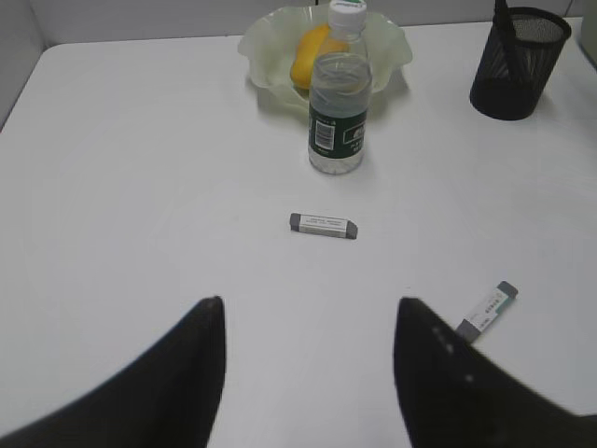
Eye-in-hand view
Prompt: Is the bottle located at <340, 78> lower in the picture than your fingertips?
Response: no

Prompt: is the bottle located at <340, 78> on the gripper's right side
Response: yes

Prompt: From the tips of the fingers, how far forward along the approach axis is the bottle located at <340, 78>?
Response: 0.326 meters

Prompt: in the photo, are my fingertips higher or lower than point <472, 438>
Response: higher

